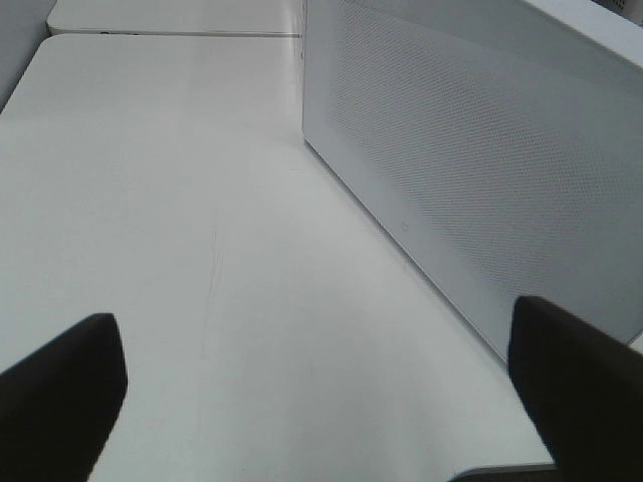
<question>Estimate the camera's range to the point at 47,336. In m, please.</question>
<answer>I'd say 0.395 m.</answer>
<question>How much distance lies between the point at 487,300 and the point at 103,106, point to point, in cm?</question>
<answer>The distance is about 47.7 cm.</answer>
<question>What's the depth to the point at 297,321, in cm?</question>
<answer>About 41.3 cm from the camera.</answer>
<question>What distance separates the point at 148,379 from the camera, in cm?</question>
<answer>Roughly 37.7 cm from the viewpoint.</answer>
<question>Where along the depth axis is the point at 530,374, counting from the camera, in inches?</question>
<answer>Roughly 4.4 in.</answer>
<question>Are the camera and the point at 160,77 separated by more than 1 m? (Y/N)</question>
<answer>N</answer>
